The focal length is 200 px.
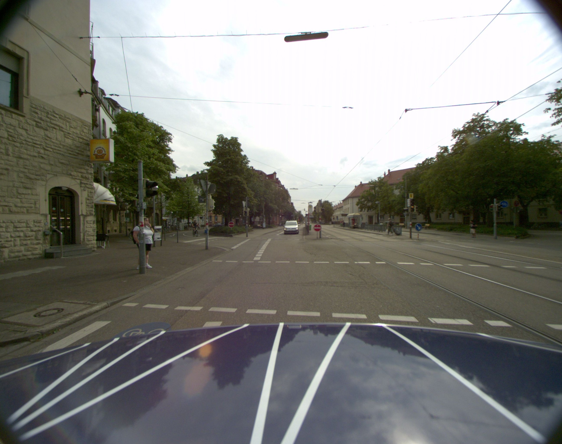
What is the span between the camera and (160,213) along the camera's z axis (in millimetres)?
39669

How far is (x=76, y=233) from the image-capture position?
8505 mm

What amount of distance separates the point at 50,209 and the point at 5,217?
1.44 m

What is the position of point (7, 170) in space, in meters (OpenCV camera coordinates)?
(-9.04, -1.75, 6.49)

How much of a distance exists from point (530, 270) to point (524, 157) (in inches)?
968

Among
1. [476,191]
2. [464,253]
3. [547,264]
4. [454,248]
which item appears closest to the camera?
[547,264]

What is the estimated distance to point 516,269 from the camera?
6430 mm

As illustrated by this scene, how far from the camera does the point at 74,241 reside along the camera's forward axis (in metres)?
8.51

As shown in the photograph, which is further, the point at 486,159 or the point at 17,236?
the point at 486,159

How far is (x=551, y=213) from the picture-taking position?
3312 centimetres

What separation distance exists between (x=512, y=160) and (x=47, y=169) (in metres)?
32.8

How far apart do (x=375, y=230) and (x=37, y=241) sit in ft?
100

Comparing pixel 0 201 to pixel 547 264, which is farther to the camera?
pixel 547 264

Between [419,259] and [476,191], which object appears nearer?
[419,259]

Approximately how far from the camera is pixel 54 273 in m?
6.02

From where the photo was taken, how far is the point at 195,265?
25.5 ft

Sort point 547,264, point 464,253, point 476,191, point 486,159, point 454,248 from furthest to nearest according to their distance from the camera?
point 476,191 > point 486,159 > point 454,248 > point 464,253 > point 547,264

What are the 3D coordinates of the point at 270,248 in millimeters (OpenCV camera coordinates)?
(-724, 1486, 11806)

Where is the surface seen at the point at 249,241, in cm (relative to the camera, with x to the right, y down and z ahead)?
(-276, 146, 1677)

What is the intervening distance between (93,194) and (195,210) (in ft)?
113

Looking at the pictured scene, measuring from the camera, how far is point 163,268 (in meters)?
7.06

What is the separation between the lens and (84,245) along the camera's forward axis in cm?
870

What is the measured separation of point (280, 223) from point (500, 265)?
61.3m
